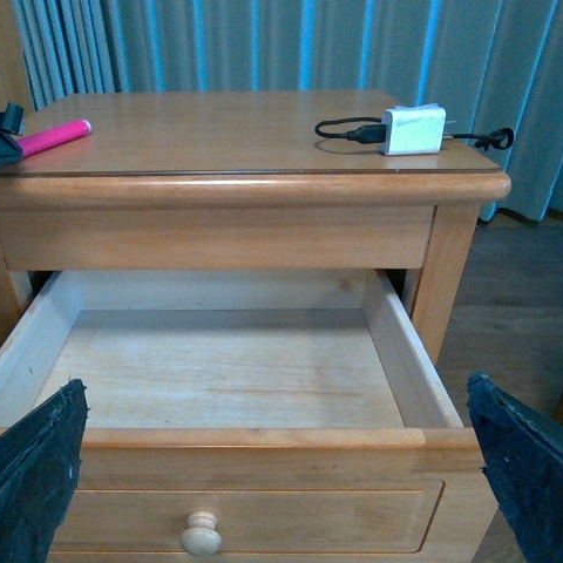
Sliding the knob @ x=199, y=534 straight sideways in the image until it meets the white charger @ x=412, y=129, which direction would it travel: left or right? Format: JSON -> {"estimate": "right"}
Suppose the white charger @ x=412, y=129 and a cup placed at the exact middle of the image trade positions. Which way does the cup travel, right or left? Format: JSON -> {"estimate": "right"}
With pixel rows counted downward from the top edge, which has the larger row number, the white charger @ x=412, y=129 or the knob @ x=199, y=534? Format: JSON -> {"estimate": "the knob"}
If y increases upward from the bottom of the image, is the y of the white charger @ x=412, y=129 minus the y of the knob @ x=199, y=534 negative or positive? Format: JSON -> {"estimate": "positive"}
